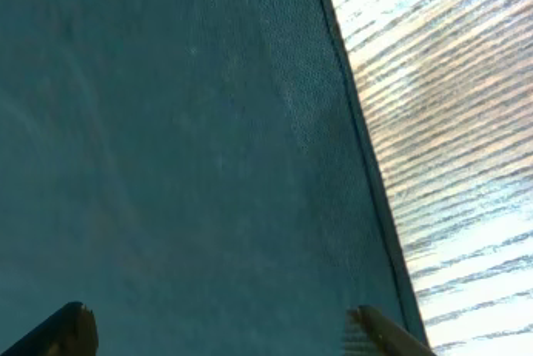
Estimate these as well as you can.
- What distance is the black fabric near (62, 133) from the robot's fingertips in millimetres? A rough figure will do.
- around 152 mm
